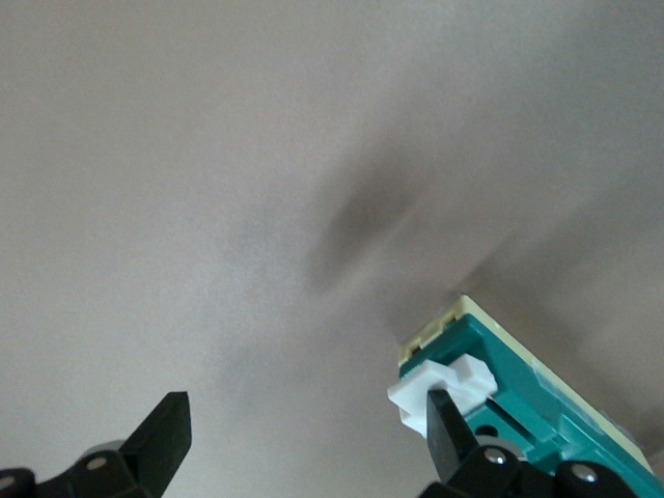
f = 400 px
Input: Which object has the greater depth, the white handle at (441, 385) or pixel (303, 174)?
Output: pixel (303, 174)
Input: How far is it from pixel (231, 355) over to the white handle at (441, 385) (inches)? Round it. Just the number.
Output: 5
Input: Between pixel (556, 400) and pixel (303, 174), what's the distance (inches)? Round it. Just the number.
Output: 6
